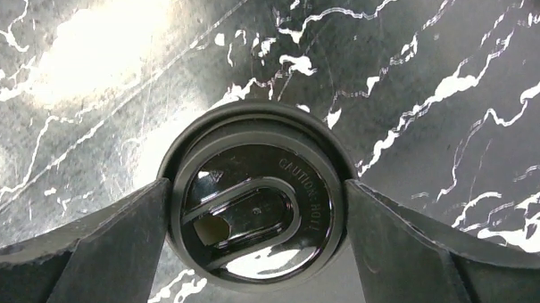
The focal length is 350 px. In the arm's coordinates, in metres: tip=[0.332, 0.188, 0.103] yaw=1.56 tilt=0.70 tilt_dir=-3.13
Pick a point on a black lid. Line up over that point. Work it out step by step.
Black lid: pixel (254, 204)
Where the gripper would land: (253, 186)
Error right in the picture ≈ 0.001 m
Error up in the picture ≈ -0.007 m
Picture right, in the arm's axes = (cos(yaw), sin(yaw)) = (cos(1.56), sin(1.56)) = (0.011, 1.000)
Picture up, in the arm's axes = (-sin(yaw), cos(yaw)) = (-1.000, 0.011)
Move = error right × picture right + error up × picture up = 0.001 × (0.011, 1.000) + (-0.007) × (-1.000, 0.011) = (0.007, 0.001) m
New position = tip + move = (0.332, 0.188) + (0.007, 0.001) = (0.339, 0.189) m
Length of the move = √(0.007² + 0.001²) = 0.007 m
Lined up to begin with (within 0.02 m)? 0.007 < 0.02, so yes
